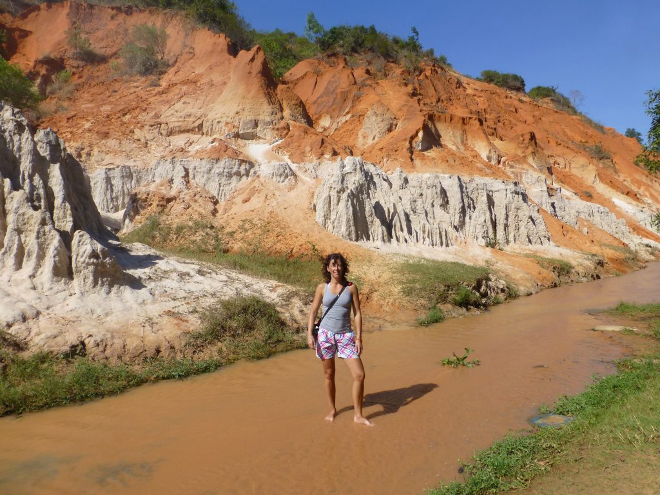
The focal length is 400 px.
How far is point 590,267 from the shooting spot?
76.4 ft

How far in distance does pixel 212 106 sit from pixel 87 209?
59.5 feet

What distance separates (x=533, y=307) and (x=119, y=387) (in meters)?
12.9

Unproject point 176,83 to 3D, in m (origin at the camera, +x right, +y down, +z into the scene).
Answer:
(-11.42, -12.24, 29.88)

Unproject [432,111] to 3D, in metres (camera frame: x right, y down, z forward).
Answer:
(8.94, -11.92, 35.03)

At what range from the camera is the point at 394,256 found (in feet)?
56.1

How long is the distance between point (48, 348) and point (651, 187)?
59763 mm

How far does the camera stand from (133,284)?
29.8ft

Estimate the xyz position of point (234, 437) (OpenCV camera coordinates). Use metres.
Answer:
(-1.12, 2.22, 4.67)

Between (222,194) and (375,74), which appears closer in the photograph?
(222,194)

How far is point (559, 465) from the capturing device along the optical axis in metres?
3.50

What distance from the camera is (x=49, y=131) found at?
1012 centimetres

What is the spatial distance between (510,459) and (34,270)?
866 centimetres

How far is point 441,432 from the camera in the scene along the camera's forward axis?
455cm

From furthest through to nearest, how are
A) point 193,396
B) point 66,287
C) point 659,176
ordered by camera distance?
point 659,176 → point 66,287 → point 193,396

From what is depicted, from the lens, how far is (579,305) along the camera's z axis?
45.4 feet

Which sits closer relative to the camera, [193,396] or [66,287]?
[193,396]

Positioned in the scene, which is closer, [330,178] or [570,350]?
[570,350]

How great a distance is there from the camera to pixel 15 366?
20.3 ft

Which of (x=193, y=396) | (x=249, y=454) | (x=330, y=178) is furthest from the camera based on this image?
(x=330, y=178)

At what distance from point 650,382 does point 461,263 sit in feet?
45.4

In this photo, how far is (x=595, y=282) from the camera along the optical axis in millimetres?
21250

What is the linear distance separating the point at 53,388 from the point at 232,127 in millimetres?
22324
